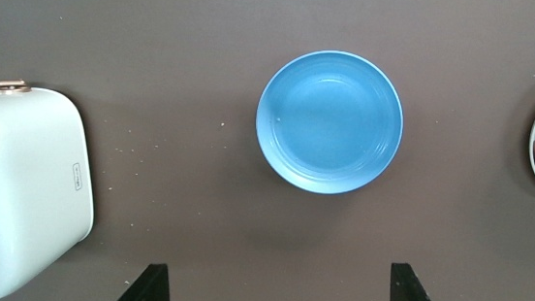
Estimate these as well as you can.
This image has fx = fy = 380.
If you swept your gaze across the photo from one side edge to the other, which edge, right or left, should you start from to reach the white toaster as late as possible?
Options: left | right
right
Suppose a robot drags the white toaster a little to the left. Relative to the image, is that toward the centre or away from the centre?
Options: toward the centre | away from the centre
away from the centre
